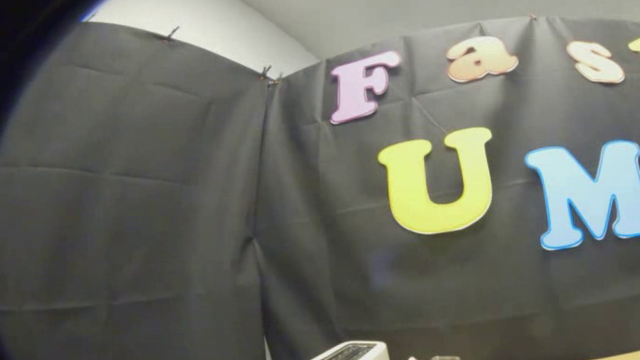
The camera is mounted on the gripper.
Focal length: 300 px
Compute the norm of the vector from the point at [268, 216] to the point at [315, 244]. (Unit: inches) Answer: It comes to 9.7 in.
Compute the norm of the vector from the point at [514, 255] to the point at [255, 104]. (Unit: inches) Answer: It comes to 52.0 in.
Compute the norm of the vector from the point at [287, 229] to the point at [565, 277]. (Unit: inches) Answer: It comes to 36.6 in.
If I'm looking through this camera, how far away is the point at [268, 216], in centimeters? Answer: The depth is 114.3 cm.
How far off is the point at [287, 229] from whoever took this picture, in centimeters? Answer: Somewhere near 107.8 cm.
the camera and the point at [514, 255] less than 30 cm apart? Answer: No
